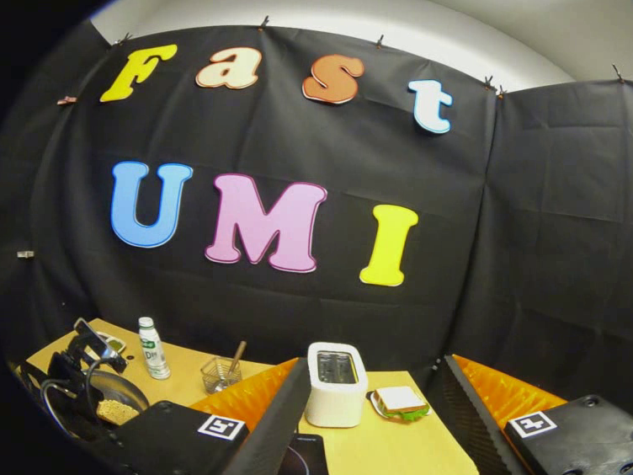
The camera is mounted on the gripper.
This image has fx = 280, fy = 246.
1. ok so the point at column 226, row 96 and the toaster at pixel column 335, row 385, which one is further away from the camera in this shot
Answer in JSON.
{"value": "point at column 226, row 96"}
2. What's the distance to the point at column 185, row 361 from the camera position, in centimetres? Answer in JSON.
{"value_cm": 70.0}
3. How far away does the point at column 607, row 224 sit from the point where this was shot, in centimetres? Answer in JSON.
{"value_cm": 46.6}
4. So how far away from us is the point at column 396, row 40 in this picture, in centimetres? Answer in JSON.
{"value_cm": 97.7}
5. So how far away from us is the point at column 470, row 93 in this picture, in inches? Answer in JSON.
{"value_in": 38.1}
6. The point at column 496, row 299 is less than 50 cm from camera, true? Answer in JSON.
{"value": false}
